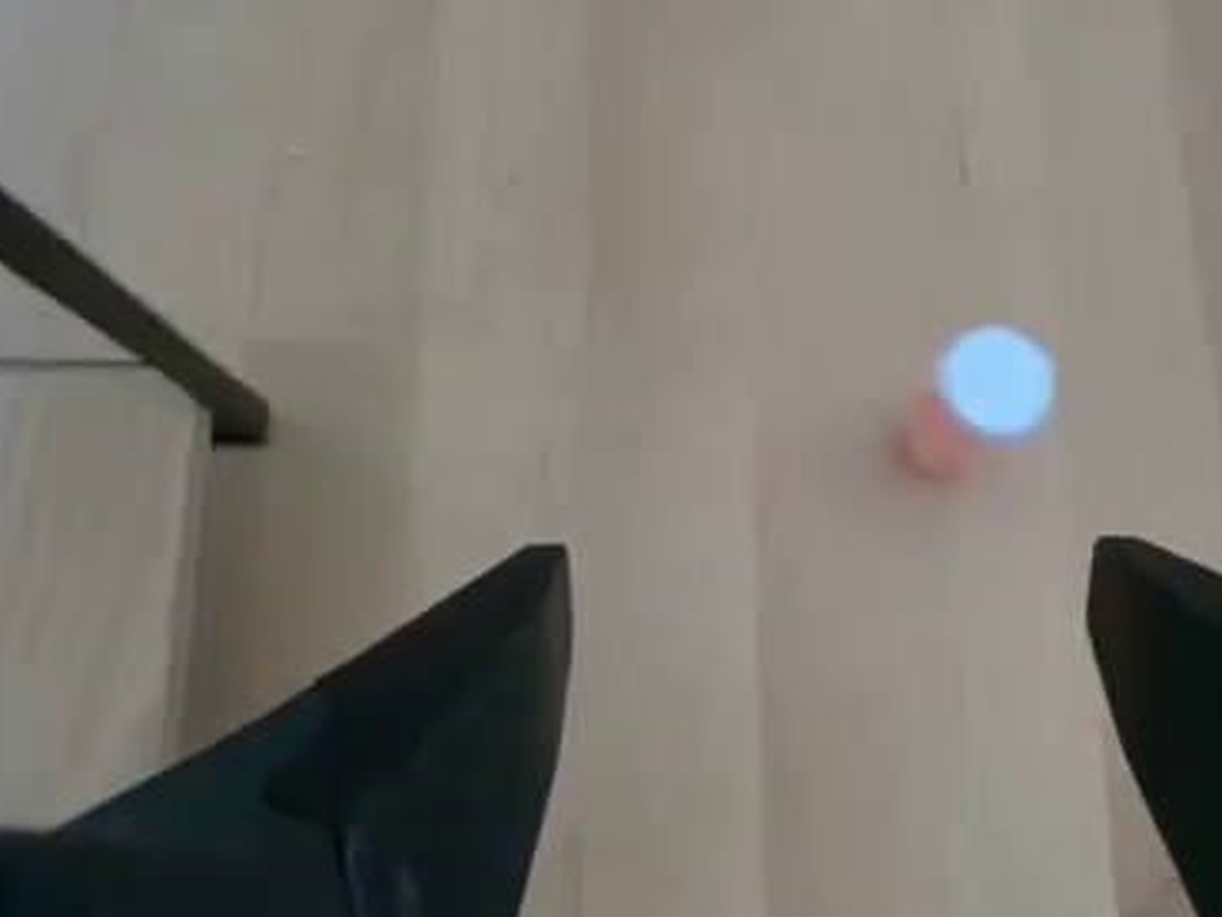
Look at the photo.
Operator: How wide does the hand have to open to take the white cap located at [994, 383]?
Robot: about 2.8 centimeters
Operator: Tell me the distance from the camera to the white cap located at [994, 383].
Robot: about 25.4 centimeters
